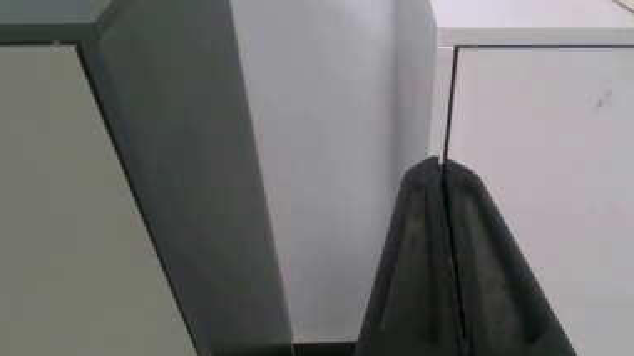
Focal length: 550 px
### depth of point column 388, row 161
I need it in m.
0.473 m or so.

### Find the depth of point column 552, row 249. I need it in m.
That's 0.264 m.

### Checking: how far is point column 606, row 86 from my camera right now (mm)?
Roughly 201 mm.

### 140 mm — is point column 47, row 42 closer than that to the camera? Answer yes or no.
no

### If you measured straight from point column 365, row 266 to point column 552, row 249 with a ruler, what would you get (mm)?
Around 316 mm, point to point.

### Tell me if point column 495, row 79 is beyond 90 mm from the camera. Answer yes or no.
yes

